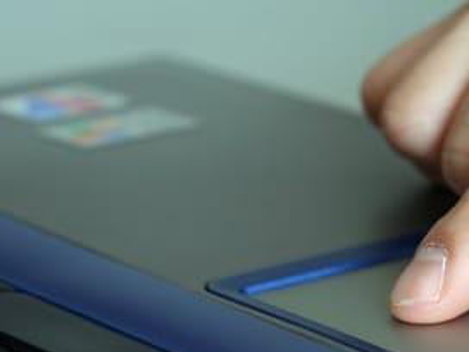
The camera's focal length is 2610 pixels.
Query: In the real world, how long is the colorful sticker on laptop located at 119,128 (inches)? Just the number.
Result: 1.2
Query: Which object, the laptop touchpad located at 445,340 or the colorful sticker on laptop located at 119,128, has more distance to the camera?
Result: colorful sticker on laptop
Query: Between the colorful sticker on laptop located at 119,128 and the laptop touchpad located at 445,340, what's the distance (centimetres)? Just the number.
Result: 14.8
